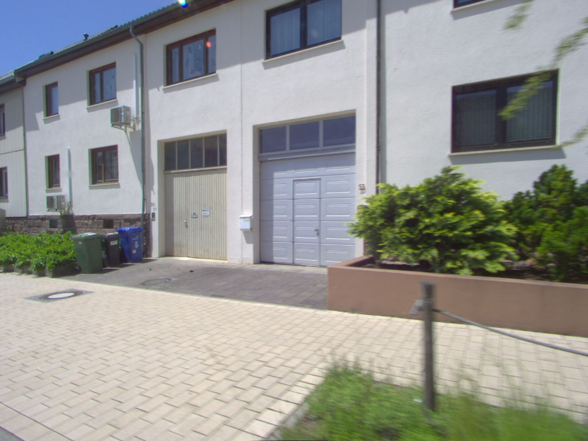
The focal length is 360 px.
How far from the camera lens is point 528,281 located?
4.92 metres

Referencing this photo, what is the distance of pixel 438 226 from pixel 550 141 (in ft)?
10.6

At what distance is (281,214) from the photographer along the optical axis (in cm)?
978

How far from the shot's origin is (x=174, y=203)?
11914 millimetres

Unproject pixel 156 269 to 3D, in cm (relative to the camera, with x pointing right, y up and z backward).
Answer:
(-378, -129, -985)

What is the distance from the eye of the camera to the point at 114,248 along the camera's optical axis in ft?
35.1

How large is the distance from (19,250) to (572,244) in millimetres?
13035

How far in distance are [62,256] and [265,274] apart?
6176 millimetres

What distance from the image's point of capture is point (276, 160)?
9.86 metres

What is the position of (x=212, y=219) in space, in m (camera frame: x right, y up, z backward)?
(-2.50, 0.02, -11.01)

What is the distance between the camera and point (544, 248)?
4820 millimetres

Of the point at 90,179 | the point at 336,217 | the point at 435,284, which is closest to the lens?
the point at 435,284

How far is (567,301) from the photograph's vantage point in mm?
4040

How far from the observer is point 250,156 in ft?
32.6

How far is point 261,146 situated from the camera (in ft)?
33.0

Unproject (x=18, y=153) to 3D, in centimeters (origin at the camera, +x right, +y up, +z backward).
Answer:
(-1246, 291, -1633)

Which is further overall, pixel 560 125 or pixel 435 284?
pixel 560 125

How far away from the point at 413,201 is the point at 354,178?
10.9ft

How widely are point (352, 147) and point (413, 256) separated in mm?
3988

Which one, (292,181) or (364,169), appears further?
(292,181)

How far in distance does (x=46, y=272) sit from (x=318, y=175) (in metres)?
7.91

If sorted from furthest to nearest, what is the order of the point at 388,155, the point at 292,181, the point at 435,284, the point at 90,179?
1. the point at 90,179
2. the point at 292,181
3. the point at 388,155
4. the point at 435,284

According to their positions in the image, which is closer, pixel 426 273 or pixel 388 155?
pixel 426 273
